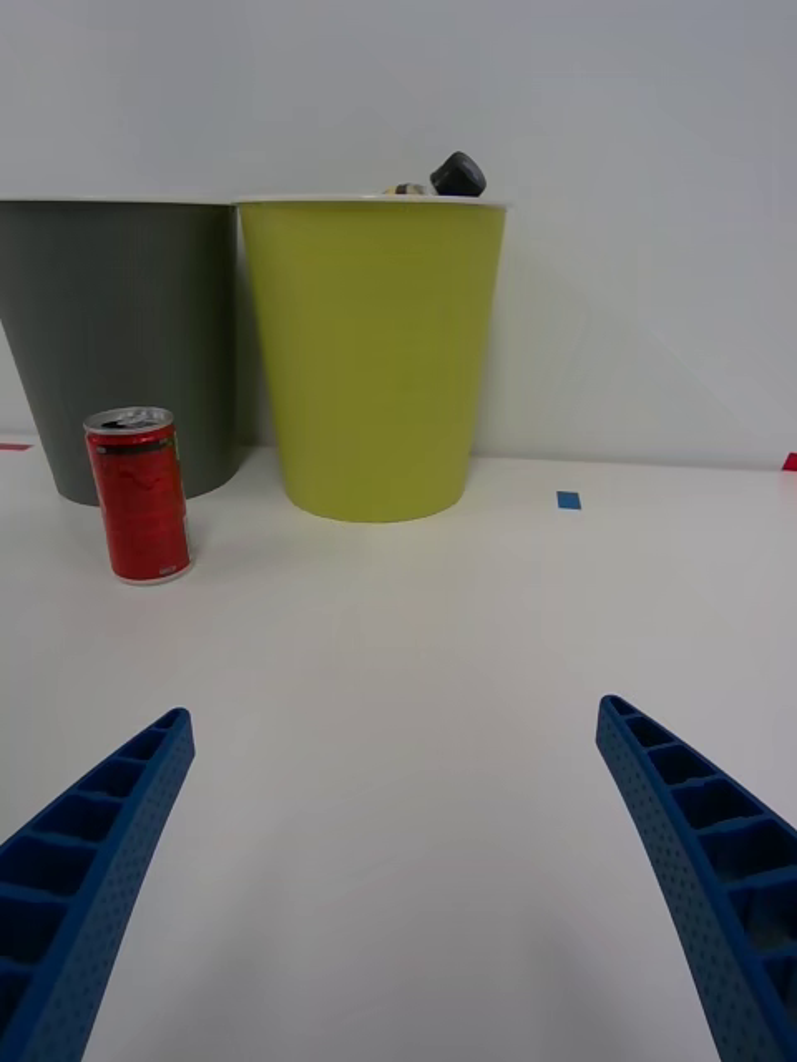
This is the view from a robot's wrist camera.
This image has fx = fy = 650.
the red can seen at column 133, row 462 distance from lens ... 0.39 metres.
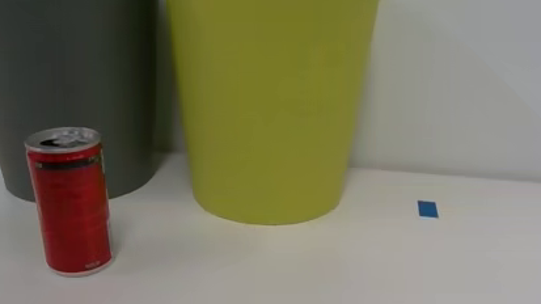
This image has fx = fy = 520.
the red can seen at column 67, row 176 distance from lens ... 0.36 metres.
